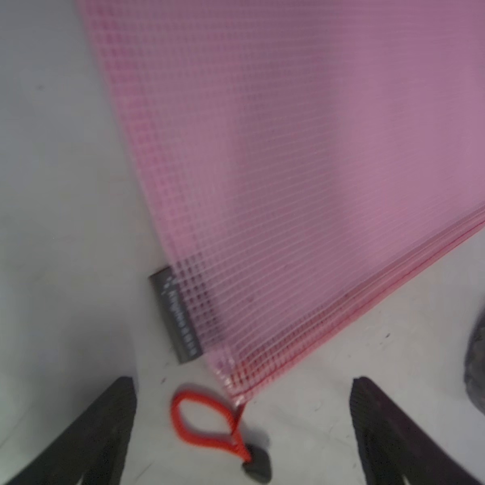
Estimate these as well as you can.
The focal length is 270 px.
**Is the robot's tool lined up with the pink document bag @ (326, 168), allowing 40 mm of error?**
No

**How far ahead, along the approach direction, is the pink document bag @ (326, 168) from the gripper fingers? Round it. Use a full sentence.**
The forward offset of the pink document bag @ (326, 168) from the gripper's fingertips along the tool axis is 6 cm.

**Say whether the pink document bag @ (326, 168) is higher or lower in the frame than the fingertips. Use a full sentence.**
In the frame, the pink document bag @ (326, 168) appears higher than the fingertips.

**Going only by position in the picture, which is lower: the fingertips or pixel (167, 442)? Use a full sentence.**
Pixel (167, 442) is lower in the picture.

